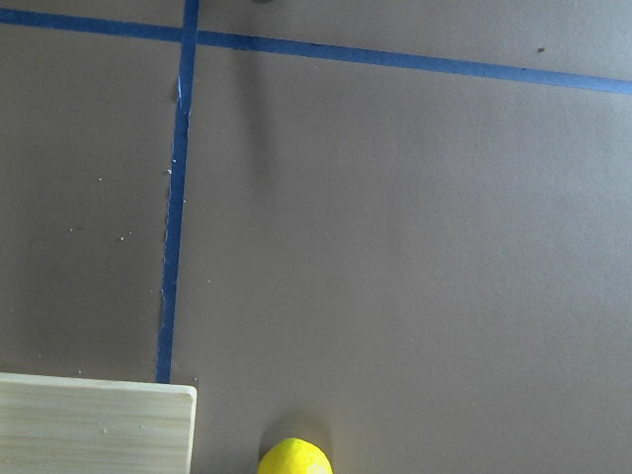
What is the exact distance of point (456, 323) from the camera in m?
0.34

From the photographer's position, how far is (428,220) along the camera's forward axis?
33.9 cm

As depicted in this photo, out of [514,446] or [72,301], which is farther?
[514,446]

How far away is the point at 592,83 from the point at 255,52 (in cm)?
25.8

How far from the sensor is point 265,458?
31.0 cm

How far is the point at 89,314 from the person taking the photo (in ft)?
1.03

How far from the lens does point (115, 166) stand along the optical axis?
0.32 metres

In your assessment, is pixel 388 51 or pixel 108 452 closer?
pixel 108 452

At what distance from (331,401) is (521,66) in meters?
0.29

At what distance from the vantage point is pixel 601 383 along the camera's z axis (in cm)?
35.3

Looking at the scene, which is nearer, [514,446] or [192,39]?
[192,39]

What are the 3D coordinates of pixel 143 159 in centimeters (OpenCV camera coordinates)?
(-12.0, -5.3, 31.7)

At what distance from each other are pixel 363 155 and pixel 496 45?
0.433 feet

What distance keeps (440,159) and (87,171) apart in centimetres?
25.1

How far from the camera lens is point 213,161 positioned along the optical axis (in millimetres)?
322

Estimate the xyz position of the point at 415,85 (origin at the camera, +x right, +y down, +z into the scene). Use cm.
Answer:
(7.2, -11.1, 33.7)

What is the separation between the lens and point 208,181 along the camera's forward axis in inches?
12.66

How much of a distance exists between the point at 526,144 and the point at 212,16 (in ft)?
0.82

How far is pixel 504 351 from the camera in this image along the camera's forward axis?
1.132 feet

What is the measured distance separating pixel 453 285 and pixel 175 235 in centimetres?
20.6

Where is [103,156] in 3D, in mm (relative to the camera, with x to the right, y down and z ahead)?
(-147, -54, 314)
